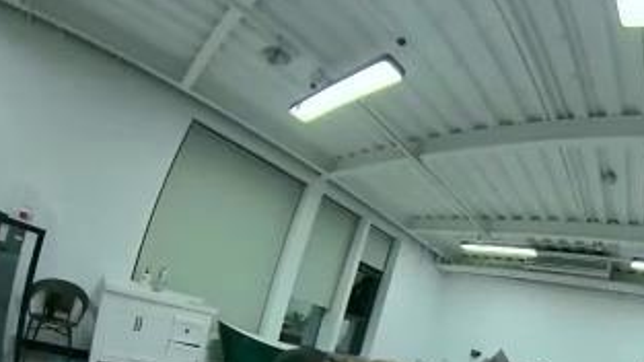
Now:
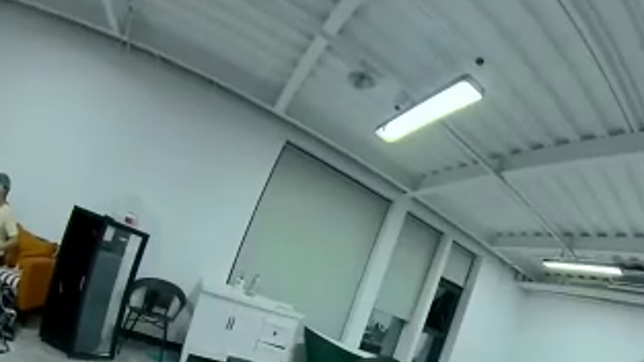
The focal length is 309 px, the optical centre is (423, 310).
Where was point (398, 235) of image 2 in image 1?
[313, 219]
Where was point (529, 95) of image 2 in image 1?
[450, 79]
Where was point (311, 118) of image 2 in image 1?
[220, 95]
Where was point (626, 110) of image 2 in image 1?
[545, 98]
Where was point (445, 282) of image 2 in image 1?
[364, 267]
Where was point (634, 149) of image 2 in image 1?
[551, 136]
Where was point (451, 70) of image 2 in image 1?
[371, 49]
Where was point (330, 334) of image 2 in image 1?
[246, 327]
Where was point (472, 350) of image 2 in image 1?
[394, 334]
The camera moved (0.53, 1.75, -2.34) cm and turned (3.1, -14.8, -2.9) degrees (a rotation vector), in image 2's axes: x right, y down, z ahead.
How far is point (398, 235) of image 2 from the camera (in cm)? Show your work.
In image 1: (313, 219)
Lens distortion: small
Without the rotation = (313, 219) rotated by (-3.1, 14.8, 2.9) degrees = (402, 238)
Parallax in x = 402 - 398 = 4 px, too small to triangulate
Depth ≈ 404.7 cm
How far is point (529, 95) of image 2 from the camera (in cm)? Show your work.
In image 1: (450, 79)
Lens distortion: too large to triangulate
Depth ≈ 188.9 cm
